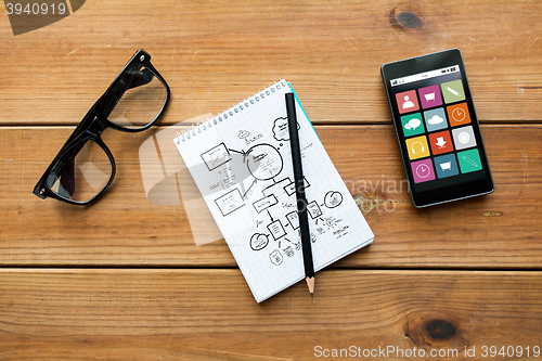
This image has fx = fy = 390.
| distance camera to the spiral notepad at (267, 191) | 32.2 cm |
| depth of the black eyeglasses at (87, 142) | 32.9 cm |
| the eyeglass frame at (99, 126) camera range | 32.6 cm |
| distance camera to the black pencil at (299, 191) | 31.5 cm |
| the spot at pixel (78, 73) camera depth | 34.2 cm |
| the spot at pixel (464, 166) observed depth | 31.5 cm |
